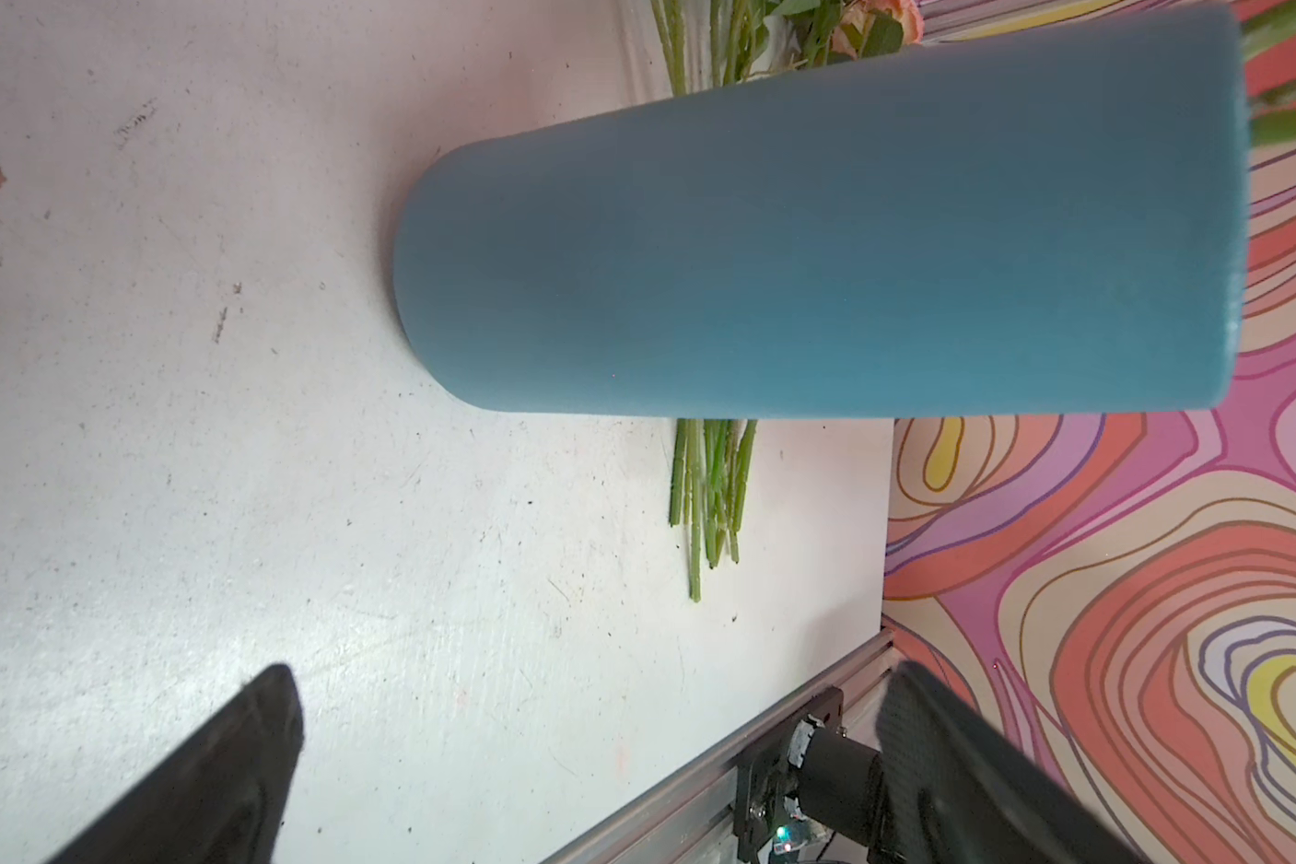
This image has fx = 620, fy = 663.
Q1. What's the depth of the blue vase in this frame? Roughly is fine.
A1. About 12 cm from the camera.

Q2. how long is the blue vase actually, not in the image
Roughly is fine.
A2. It's about 20 cm long.

